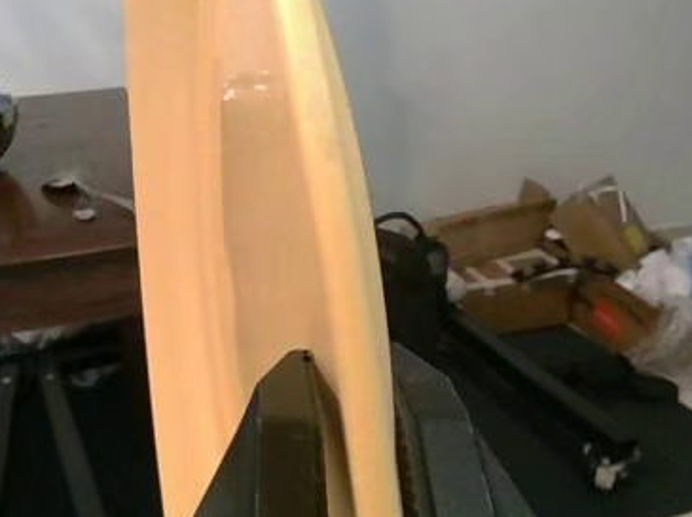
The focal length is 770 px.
Not the pixel distance, the real one: how far is pixel (10, 368) from pixel (484, 474)? Answer in cm.
139.7 cm.
Pixel (292, 472) or pixel (167, 440), which one's closer?
Pixel (292, 472).
In this picture, how far from the camera is pixel (385, 476)? Answer in cm.
7.3 cm.
